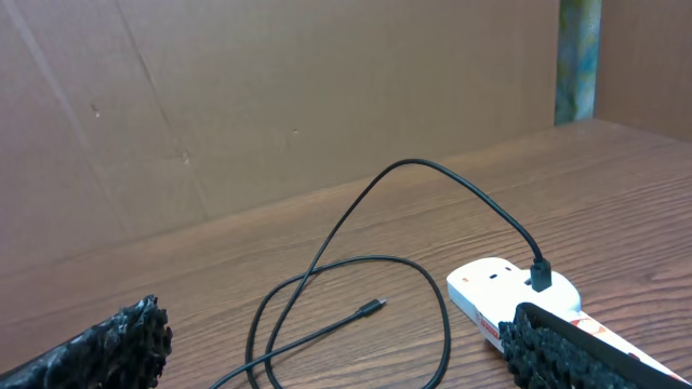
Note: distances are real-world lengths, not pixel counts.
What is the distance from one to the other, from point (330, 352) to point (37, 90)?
0.574 m

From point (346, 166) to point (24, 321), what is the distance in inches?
20.40

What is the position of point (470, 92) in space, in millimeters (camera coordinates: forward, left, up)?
(605, -222, 175)

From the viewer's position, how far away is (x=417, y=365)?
28.3 cm

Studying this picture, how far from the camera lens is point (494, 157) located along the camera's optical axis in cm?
59.4

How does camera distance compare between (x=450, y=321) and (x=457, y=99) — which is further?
(x=457, y=99)

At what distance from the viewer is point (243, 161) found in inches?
23.63

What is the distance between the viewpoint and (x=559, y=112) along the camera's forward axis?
0.643 m

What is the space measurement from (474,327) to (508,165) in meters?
0.335

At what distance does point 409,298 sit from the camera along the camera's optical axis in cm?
35.1

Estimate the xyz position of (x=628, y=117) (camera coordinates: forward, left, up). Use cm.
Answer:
(58.0, -47.8, 12.7)

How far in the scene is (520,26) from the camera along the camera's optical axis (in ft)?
1.881

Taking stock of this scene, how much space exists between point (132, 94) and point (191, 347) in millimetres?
398

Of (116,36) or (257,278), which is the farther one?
(116,36)

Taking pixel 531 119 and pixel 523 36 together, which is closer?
pixel 523 36

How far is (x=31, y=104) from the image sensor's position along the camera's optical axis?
525mm

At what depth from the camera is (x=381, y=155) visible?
627 millimetres
